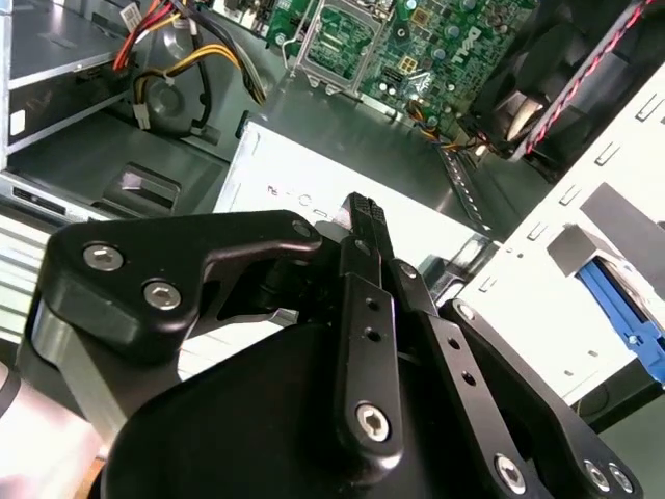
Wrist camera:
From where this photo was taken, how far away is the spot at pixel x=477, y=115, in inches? 10.0
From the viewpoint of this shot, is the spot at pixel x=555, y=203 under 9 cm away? no
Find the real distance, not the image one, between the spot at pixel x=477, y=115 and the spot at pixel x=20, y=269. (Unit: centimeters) 51.8
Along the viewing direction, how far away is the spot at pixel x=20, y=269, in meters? 0.476
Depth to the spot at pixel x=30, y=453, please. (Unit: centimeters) 37.8
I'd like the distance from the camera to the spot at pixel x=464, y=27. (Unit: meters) 0.286
